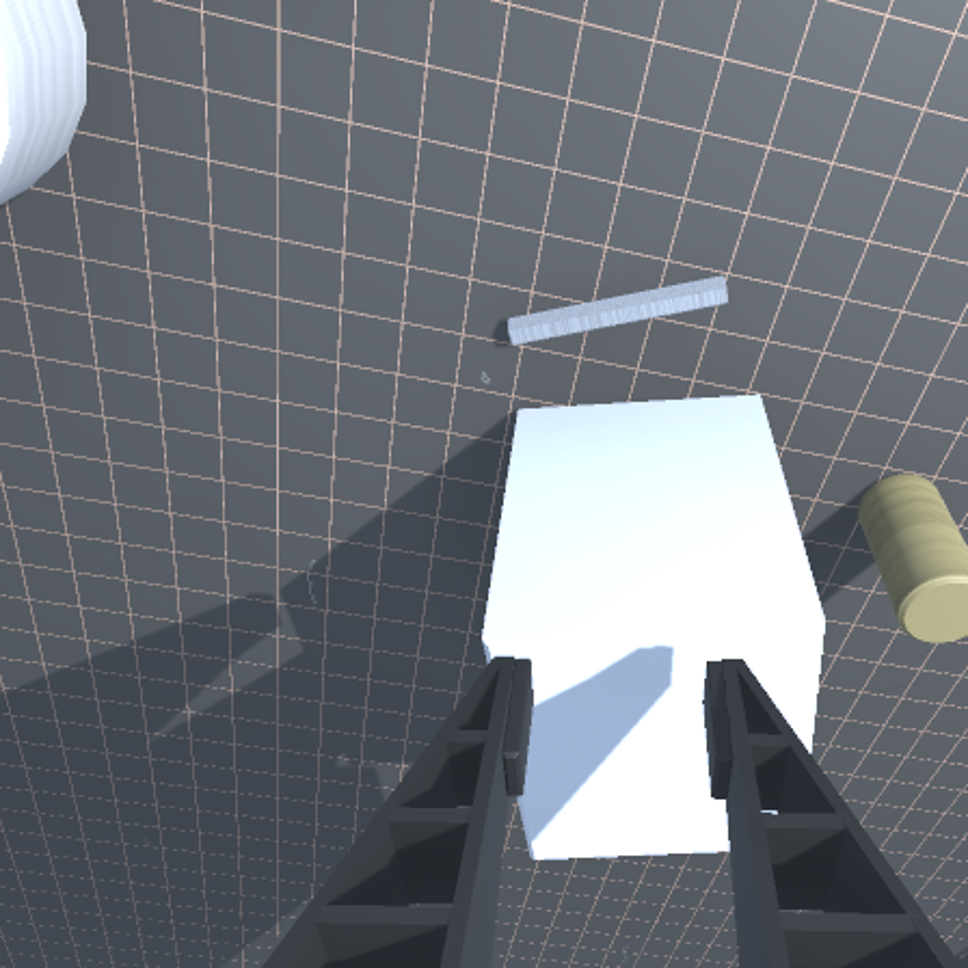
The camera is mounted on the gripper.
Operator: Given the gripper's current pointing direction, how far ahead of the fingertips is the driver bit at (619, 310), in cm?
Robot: Along the gripper's pointing direction, the driver bit at (619, 310) lies ahead of the fingertips by 7 centimeters.
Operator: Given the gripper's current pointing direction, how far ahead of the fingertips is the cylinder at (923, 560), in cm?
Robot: Along the gripper's pointing direction, the cylinder at (923, 560) lies ahead of the fingertips by 5 centimeters.
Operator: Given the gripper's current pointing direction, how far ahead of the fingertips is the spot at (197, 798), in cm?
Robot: Along the gripper's pointing direction, the spot at (197, 798) lies ahead of the fingertips by 8 centimeters.
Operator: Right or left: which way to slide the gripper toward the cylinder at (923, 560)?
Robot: To center on the cylinder at (923, 560), the arm must translate right.
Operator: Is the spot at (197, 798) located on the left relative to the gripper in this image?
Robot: yes
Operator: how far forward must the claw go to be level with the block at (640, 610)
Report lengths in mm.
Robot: For the fingertips to be even with the block at (640, 610), the arm must advance 15 millimeters.
